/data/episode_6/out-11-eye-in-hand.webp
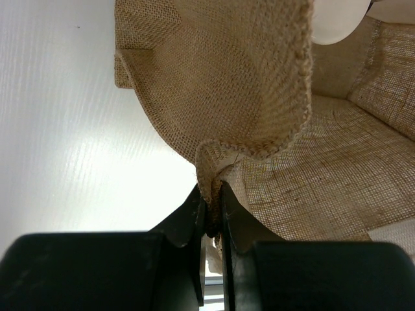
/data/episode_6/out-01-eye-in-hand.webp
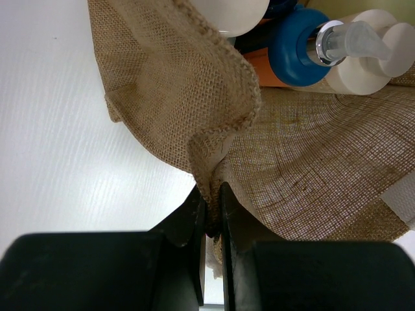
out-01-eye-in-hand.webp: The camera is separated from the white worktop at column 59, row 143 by 27.9 cm.
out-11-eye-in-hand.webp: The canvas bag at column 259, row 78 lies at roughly 12.2 cm from the camera.
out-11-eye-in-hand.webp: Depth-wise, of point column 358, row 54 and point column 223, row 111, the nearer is point column 223, row 111.
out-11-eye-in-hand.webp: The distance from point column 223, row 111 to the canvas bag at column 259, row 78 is 2.8 cm.
